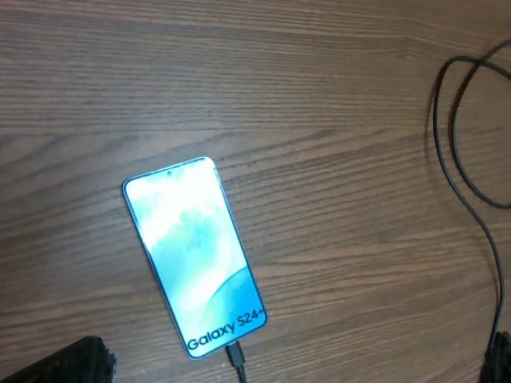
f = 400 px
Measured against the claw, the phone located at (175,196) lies left.
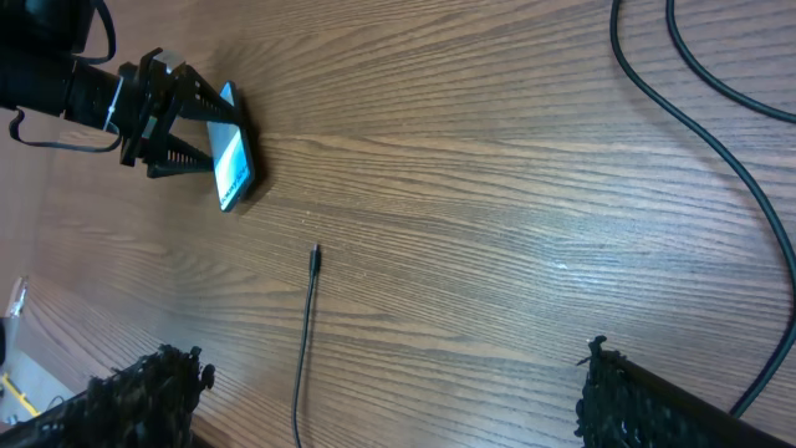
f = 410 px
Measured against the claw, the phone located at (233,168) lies left.
